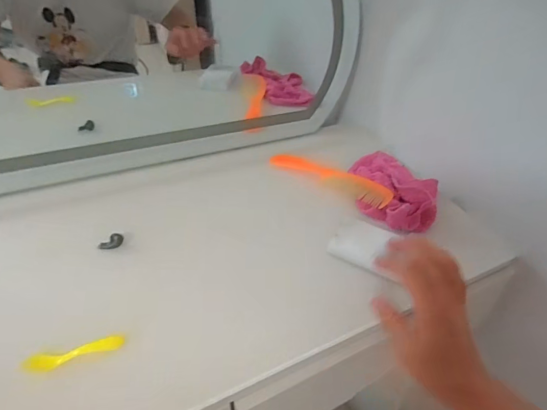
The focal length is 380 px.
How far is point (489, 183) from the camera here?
0.51 m

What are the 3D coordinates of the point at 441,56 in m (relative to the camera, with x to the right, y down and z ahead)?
(0.258, -0.228, 0.558)

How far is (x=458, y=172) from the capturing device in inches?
22.03

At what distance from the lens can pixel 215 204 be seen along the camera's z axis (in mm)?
558

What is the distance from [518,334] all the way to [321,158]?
1.366 ft

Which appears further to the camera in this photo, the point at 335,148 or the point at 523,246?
the point at 335,148

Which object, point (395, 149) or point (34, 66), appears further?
point (34, 66)

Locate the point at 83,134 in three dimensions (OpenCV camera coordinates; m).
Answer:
(-0.319, -0.119, 0.674)

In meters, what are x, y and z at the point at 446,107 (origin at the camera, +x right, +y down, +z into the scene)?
(0.271, -0.152, 0.566)

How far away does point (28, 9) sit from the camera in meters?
1.04

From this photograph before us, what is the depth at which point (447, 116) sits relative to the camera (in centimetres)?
56.7

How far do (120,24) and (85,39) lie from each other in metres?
0.10

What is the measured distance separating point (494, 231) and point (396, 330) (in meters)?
0.27

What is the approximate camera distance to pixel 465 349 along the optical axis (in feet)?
1.01

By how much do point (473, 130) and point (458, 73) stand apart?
9.0 centimetres

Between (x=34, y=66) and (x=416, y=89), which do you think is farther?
(x=34, y=66)

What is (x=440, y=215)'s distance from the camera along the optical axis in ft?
1.95

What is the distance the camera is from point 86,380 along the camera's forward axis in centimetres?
47.7

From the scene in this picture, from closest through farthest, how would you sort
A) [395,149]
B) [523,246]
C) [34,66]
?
[523,246] < [395,149] < [34,66]

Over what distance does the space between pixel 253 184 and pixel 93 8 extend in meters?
0.82

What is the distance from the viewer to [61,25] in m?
1.08

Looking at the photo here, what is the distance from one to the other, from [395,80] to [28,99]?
0.66 meters

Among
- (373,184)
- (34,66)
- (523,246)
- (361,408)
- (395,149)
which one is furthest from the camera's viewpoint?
(34,66)
